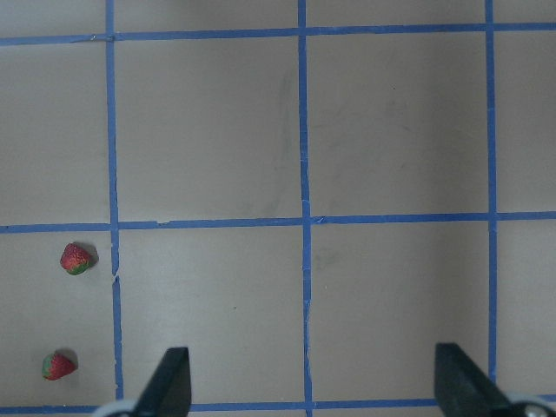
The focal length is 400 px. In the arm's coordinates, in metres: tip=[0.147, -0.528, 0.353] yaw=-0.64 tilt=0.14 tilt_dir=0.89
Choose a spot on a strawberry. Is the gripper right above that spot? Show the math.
Strawberry: pixel (76, 260)
Spot straight below the gripper: (290, 264)
Error right in the picture ≈ -0.259 m
Error up in the picture ≈ 0.014 m
Picture right, in the arm's axes = (cos(yaw), sin(yaw)) = (cos(-0.64), sin(-0.64)) = (0.802, -0.597)
Picture up, in the arm's axes = (-sin(yaw), cos(yaw)) = (0.597, 0.802)
Move = error right × picture right + error up × picture up = -0.259 × (0.802, -0.597) + 0.014 × (0.597, 0.802) = (-0.199, 0.166) m
Target = tip + move = (0.147, -0.528) + (-0.199, 0.166) = (-0.052, -0.362) m
Length of the move = √((-0.199)² + 0.166²) = 0.259 m
Lined up (within 0.02 m)? 0.259 ≥ 0.02, so no
